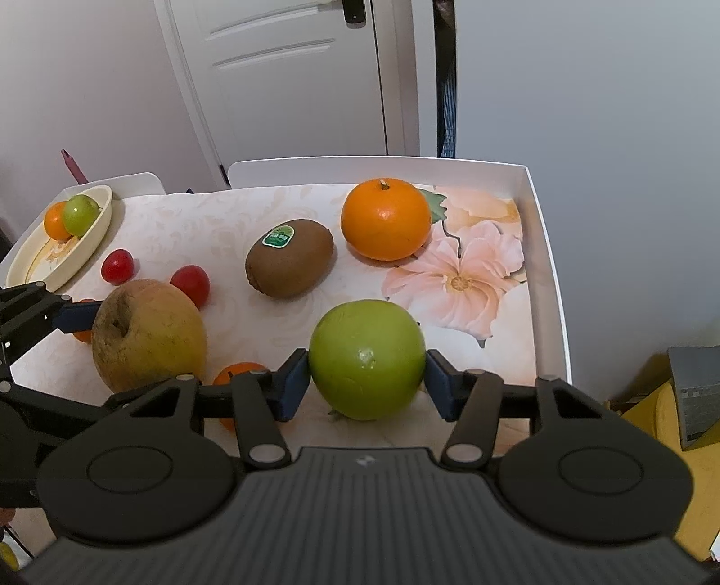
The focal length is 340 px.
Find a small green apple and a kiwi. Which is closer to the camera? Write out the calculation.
Small green apple: at (80, 215), depth ≈ 28.8 cm
Kiwi: at (290, 257), depth ≈ 20.0 cm
Comparison: 20.0 < 28.8
Closer to the camera: kiwi
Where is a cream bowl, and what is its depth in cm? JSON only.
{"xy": [90, 245], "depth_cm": 27.5}
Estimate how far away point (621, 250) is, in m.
0.35
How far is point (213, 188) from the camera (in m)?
1.44
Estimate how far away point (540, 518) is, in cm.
3.6
